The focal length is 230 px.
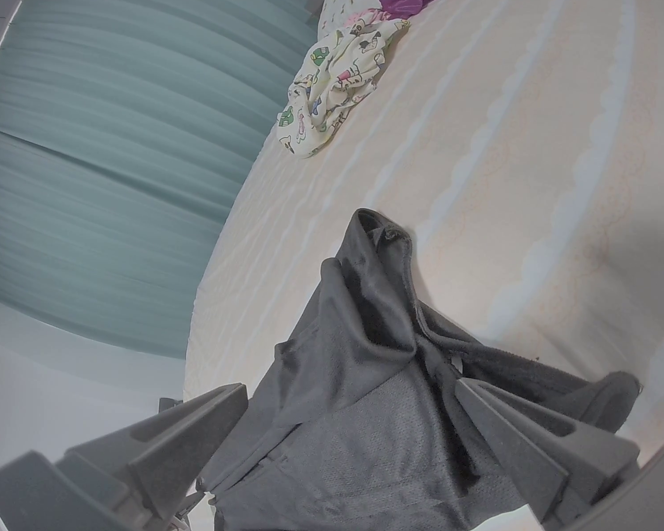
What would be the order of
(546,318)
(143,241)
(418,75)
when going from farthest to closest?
1. (143,241)
2. (418,75)
3. (546,318)

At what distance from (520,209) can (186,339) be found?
261.2 cm

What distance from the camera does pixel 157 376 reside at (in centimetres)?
184.7

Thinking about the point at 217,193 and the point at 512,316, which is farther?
the point at 217,193

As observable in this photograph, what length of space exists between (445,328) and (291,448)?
0.172m

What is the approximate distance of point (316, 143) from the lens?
0.340m

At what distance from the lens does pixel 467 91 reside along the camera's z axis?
0.489 ft

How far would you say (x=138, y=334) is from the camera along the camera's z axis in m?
1.796

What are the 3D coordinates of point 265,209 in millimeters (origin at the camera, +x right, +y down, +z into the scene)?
(-162, -135, 538)

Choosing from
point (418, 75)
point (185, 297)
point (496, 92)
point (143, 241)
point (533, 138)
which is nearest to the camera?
point (533, 138)

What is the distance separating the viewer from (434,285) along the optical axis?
134 mm

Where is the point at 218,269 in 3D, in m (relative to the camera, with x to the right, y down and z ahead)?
(-0.467, 0.015, 0.888)

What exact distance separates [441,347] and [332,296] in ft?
0.255

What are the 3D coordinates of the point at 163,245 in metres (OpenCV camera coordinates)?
(-1.270, -0.159, 1.506)

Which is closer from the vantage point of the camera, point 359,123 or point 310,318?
point 310,318

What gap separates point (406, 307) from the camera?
0.429ft

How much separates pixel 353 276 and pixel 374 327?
41 mm

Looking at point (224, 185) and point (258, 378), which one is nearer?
point (258, 378)

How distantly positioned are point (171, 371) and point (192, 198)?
1.799 m

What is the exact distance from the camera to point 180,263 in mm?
1634

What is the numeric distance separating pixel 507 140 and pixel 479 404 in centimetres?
15.4

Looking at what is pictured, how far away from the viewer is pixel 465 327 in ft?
0.362

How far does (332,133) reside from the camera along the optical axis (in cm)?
34.1
